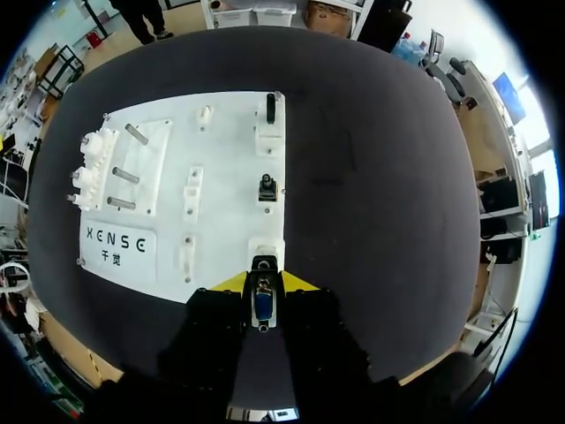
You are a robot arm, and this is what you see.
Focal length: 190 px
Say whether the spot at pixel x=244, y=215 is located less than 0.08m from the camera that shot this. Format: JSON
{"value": false}

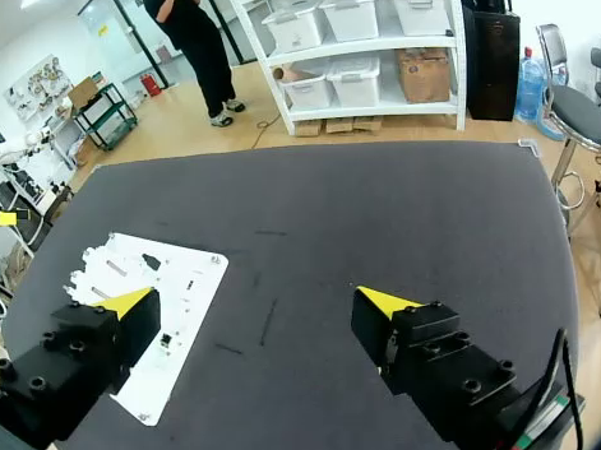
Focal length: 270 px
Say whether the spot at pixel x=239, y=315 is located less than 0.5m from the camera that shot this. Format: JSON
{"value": true}

